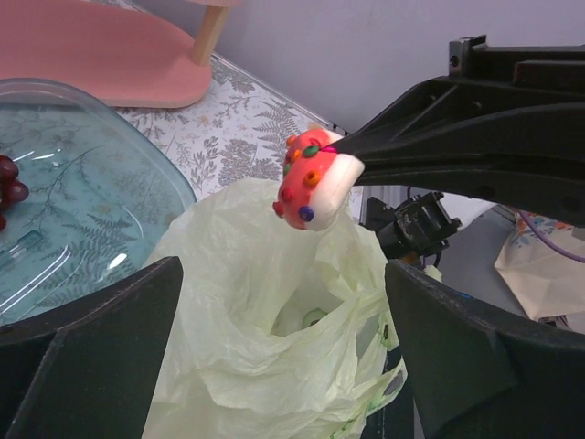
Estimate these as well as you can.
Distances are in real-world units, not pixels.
- What distance is there between the spot at pixel (163, 314) and the spot at pixel (553, 64)?
- 18.2cm
- What's the distance from my viewpoint to the spot at pixel (163, 314)?
- 12.7cm
- I'm checking: the spot at pixel (213, 82) further than 100cm from the camera? (Y/N)
- N
- What is the distance between the camera and the spot at pixel (286, 275)?
- 27.0cm
- which is nearer, the spot at pixel (553, 64) or the spot at pixel (463, 384)
- The spot at pixel (463, 384)
- How much distance separates the camera from the spot at pixel (301, 206)?
- 16.9cm
- Is the gap between the camera and the spot at pixel (561, 81) smaller than 6cm? (Y/N)
- N
